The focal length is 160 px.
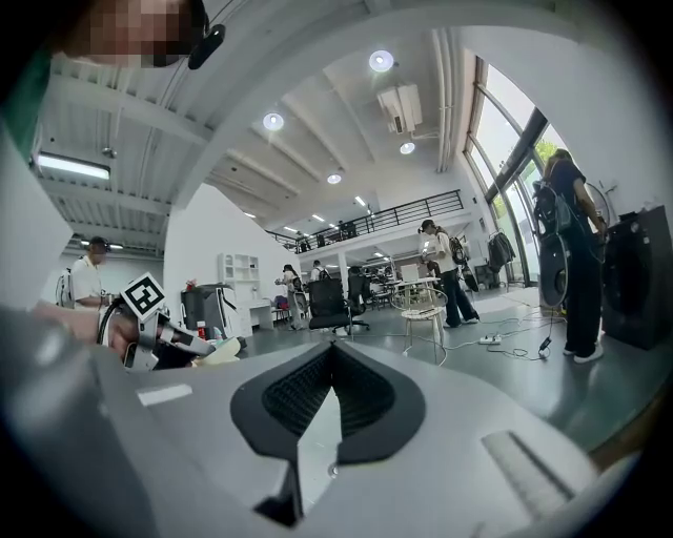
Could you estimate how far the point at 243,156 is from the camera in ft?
15.238

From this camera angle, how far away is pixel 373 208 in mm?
6870

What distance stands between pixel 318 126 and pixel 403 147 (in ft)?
9.272

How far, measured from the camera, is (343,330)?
9.314ft

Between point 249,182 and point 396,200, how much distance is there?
608.9cm

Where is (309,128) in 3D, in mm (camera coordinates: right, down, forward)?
(-719, -4264, 4120)

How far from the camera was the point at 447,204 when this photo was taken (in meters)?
4.787

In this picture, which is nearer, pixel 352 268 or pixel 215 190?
pixel 352 268

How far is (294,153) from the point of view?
5.141 meters

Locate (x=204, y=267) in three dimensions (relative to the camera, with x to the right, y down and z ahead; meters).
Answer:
(-2.639, 0.087, 2.766)

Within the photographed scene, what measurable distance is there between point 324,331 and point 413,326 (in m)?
1.619

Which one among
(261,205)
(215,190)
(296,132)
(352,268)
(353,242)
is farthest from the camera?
(261,205)

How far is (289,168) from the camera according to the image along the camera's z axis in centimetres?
583.4

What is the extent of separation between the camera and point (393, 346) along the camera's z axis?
1.717m

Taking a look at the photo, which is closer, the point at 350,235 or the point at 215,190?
the point at 215,190

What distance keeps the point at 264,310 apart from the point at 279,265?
1582 mm

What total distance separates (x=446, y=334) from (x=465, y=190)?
201.81 inches

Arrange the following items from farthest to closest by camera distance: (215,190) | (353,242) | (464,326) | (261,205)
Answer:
1. (261,205)
2. (353,242)
3. (215,190)
4. (464,326)

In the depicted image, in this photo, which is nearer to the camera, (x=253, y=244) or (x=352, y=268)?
(x=352, y=268)

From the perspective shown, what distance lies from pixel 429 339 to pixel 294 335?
230.9 cm

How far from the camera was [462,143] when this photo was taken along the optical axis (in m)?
3.289

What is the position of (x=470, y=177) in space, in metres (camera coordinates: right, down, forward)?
(4.215, -2.636, 3.584)

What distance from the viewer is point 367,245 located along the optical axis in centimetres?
606.8
